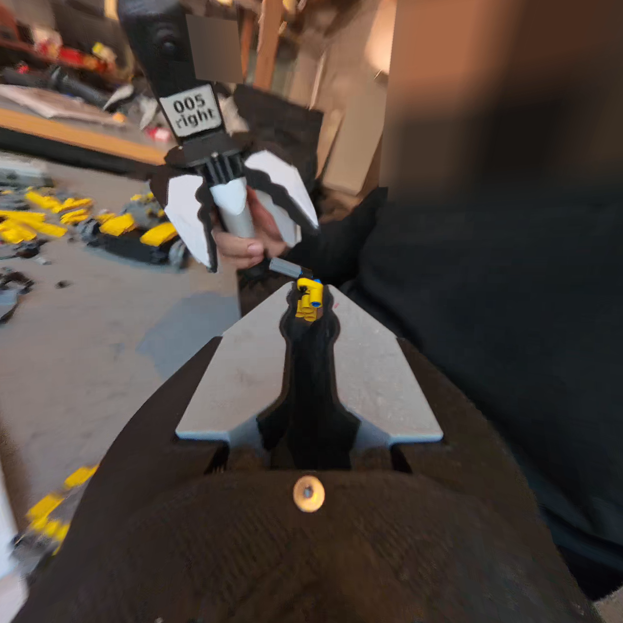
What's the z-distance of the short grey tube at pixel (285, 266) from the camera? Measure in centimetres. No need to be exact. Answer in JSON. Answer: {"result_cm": 14}
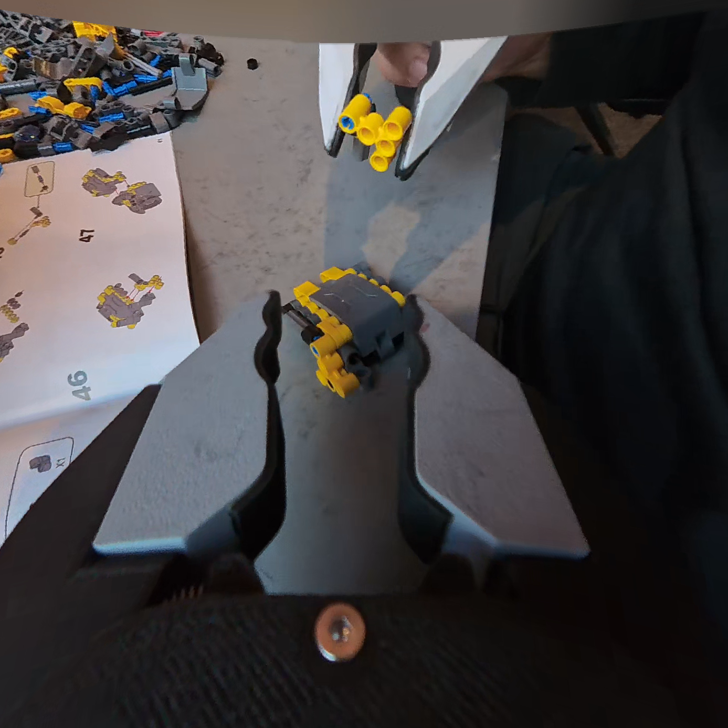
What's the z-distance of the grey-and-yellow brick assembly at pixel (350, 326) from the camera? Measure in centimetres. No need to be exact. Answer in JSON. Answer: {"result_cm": 17}
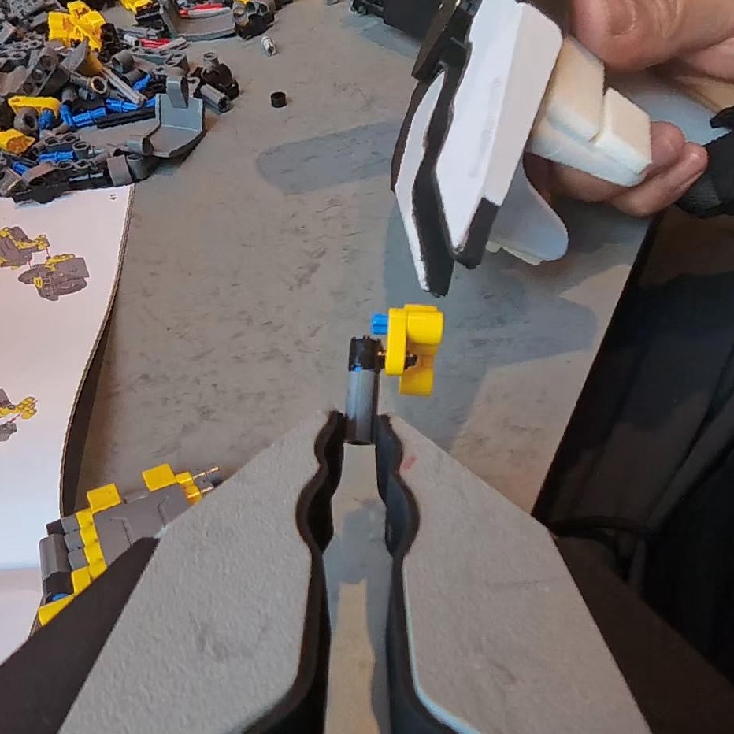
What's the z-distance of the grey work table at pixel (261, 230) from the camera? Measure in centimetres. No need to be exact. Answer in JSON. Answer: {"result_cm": 27}
